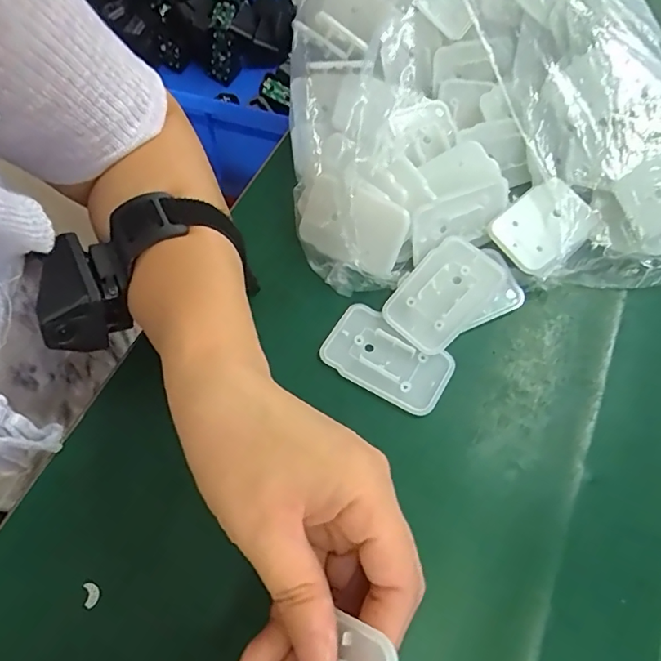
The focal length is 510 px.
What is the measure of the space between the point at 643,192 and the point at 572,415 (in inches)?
5.48

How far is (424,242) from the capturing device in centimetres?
30.0

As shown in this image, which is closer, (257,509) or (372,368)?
(257,509)

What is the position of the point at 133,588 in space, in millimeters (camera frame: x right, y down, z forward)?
(-96, 126, 251)

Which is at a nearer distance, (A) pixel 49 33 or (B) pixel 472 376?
(A) pixel 49 33

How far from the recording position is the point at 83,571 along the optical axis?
0.253 metres

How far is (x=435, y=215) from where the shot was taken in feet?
0.969

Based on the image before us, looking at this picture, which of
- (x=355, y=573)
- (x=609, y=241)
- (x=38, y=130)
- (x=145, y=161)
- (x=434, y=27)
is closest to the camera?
(x=355, y=573)

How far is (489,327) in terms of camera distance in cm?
29.8

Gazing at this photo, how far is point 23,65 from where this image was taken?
0.208 metres

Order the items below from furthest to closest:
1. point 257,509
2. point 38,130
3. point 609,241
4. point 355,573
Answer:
point 609,241 → point 38,130 → point 355,573 → point 257,509

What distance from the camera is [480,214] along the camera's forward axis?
1.003 ft

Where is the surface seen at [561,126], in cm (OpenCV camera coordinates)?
(14.1, -12.5, 31.0)

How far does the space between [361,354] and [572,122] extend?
0.189 m

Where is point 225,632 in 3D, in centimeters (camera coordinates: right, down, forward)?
(-5.0, 14.3, 24.5)

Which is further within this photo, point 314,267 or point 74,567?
point 314,267

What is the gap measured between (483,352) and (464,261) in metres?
0.053

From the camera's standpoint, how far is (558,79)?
312mm

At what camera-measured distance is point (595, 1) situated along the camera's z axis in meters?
0.313

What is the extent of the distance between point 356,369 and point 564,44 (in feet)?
0.846

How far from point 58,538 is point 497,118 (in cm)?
35.3

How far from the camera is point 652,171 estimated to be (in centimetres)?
29.9

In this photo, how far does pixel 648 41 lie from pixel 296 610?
0.365 m
